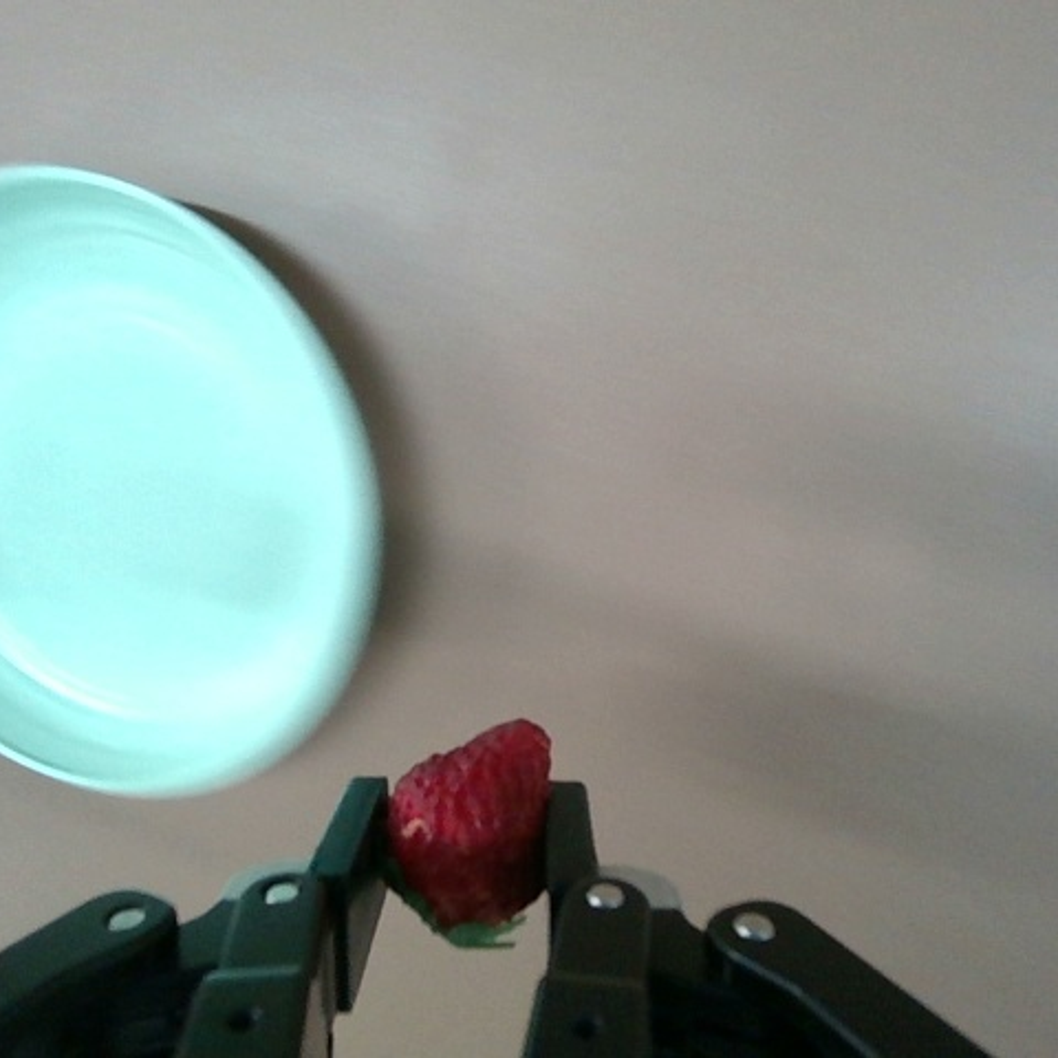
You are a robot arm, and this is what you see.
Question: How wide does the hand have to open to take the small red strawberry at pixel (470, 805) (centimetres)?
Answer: 2.6 centimetres.

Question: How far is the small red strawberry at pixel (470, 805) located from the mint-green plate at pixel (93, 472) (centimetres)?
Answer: 21.3 centimetres.

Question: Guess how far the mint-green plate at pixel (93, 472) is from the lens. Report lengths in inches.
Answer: 11.3 inches.

